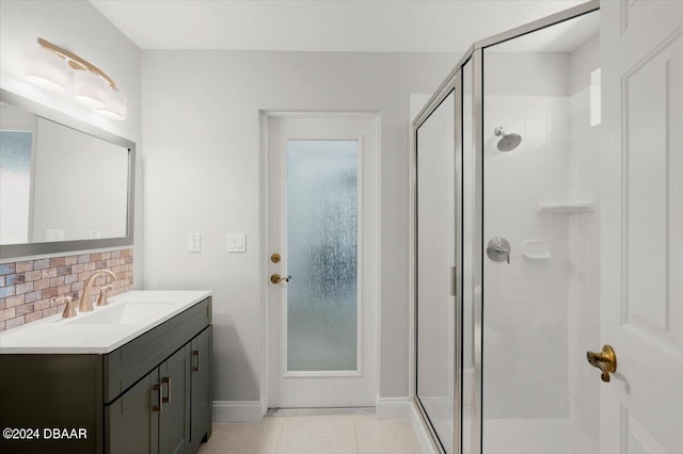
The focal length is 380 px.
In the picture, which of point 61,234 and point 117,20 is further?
point 117,20

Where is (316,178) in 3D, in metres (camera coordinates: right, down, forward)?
(-0.17, -0.34, 2.63)

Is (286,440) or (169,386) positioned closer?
(169,386)

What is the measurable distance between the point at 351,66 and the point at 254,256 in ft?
4.61

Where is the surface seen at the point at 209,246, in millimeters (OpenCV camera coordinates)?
(-868, 130, 2498)

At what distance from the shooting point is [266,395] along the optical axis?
8.54 ft

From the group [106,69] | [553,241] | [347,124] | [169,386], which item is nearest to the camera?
[553,241]

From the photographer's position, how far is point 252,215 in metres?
2.50

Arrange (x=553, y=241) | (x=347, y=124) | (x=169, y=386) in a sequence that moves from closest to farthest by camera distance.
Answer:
(x=553, y=241) < (x=169, y=386) < (x=347, y=124)

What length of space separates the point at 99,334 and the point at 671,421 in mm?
1679

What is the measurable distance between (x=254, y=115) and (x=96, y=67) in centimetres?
88

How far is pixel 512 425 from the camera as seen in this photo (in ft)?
4.76

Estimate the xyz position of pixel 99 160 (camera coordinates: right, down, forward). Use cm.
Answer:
(-129, -36, 203)

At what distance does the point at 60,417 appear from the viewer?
1273 mm

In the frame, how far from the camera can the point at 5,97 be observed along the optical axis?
144 cm

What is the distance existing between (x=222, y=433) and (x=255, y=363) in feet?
1.45

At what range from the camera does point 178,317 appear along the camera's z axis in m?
1.88

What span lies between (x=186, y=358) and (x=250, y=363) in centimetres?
63

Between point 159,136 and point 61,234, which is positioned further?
point 159,136

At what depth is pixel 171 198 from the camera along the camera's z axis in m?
2.50

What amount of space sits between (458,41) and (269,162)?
4.73ft

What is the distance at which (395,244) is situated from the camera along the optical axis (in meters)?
2.52

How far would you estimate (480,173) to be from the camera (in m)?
1.42
